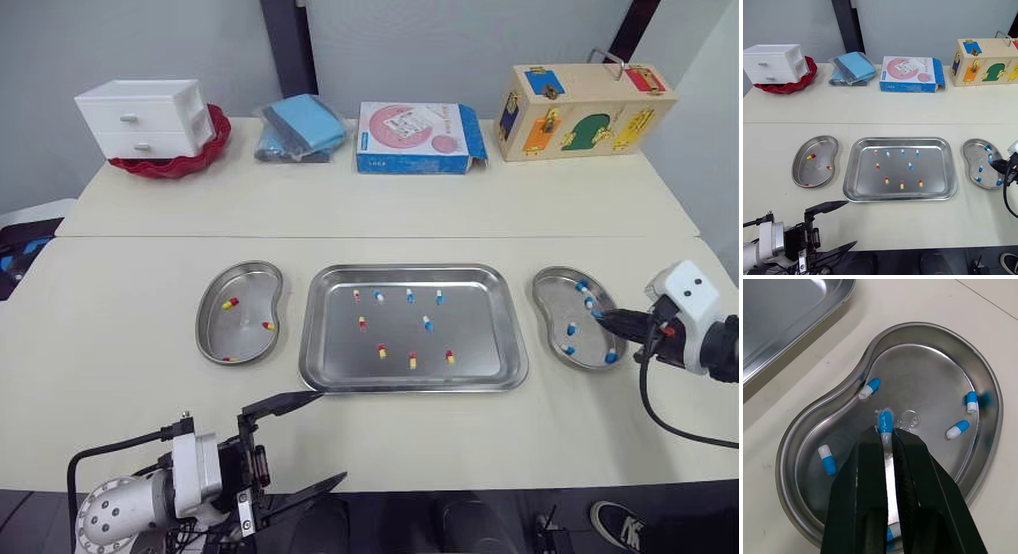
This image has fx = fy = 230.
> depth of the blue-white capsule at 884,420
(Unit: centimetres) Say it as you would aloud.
Eleven centimetres
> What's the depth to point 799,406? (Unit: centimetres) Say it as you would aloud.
Seventeen centimetres
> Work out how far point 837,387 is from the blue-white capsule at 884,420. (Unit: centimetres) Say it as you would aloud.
Six centimetres
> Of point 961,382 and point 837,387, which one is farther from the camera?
Point 961,382
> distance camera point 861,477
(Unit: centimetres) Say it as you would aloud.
Six centimetres
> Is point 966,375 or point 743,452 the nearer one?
Point 743,452
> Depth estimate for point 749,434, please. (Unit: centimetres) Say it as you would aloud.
Fifteen centimetres
